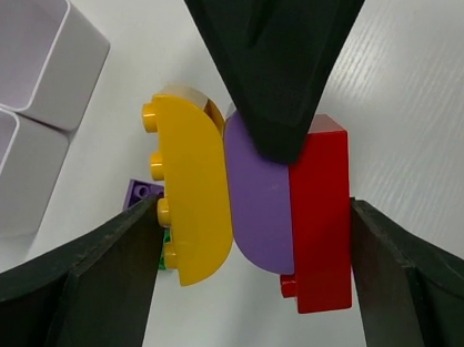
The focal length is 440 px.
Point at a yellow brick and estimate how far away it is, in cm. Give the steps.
Pixel: (193, 189)
Opposite edges: (178, 96), (207, 277)
Size in pixels = √((207 - 178)² + (277 - 96)²) = 183 px
True size ≈ 6.0 cm
Distance from the camera = focal length × true size / size in pixels = 440 × 6.0 / 183 = 14.4 cm
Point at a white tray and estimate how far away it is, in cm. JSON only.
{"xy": [49, 77], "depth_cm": 32.8}
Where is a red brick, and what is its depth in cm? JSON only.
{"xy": [320, 222], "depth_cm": 14.0}
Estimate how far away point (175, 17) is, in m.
0.390
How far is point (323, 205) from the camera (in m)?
0.139
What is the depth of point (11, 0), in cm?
32.8
